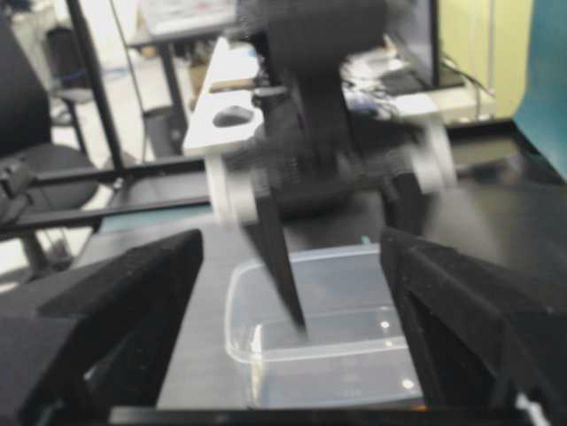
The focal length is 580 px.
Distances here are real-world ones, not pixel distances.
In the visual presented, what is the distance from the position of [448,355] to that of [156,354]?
0.063 meters

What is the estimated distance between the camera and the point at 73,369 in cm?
8.2

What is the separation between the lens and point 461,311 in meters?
0.097

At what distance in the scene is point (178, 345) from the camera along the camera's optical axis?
561 mm

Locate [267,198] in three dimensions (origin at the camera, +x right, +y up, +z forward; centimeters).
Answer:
(-0.6, 1.1, 28.5)

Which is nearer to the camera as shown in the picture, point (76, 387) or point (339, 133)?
point (76, 387)

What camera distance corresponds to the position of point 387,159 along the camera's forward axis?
11.33 inches

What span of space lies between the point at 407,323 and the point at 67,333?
0.256 feet

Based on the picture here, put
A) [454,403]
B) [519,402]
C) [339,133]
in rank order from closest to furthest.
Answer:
[519,402] < [454,403] < [339,133]

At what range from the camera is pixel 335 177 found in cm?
28.6

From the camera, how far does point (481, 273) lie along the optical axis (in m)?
0.106

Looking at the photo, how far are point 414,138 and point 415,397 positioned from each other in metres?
0.247

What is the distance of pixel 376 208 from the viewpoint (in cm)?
70.8

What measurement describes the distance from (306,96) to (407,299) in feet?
0.561

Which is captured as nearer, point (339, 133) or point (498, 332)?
point (498, 332)

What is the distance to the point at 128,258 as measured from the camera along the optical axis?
12.0cm

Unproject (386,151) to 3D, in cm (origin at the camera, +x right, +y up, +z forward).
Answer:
(5.4, 3.5, 29.0)

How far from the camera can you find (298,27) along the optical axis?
0.795ft

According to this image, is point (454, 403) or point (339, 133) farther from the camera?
point (339, 133)

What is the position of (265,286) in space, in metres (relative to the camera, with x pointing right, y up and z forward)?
(-0.014, -0.060, 0.536)

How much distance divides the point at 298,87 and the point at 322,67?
0.98 inches

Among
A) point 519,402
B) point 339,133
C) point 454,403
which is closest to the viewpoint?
point 519,402

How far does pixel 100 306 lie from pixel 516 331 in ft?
0.204
